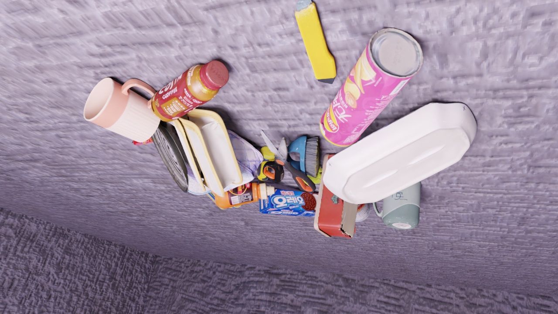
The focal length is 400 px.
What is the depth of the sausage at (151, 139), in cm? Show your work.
Edges: (132, 141), (173, 137)
Real size across the view ≈ 9.4 cm
Size in the image = sqrt((173 - 132)^2 + (141 - 137)^2) = 41 px
Depth = focal length * real size / size in the image = 400 * 9.4 / 41 = 91.7 cm
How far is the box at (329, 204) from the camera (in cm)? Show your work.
Edges: (333, 154), (323, 235)
Real size across the view ≈ 17.1 cm
Size in the image = sqrt((333 - 323)^2 + (235 - 154)^2) = 82 px
Depth = focal length * real size / size in the image = 400 * 17.1 / 82 = 83.4 cm
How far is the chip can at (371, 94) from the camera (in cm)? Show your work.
Edges: (411, 36), (323, 136)
Real size across the view ≈ 18.9 cm
Size in the image = sqrt((411 - 323)^2 + (136 - 36)^2) = 133 px
Depth = focal length * real size / size in the image = 400 * 18.9 / 133 = 56.8 cm
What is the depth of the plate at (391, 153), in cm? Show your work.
Edges: (331, 192), (474, 116)
Real size across the view ≈ 27.0 cm
Size in the image = sqrt((474 - 331)^2 + (192 - 116)^2) = 162 px
Depth = focal length * real size / size in the image = 400 * 27.0 / 162 = 66.7 cm
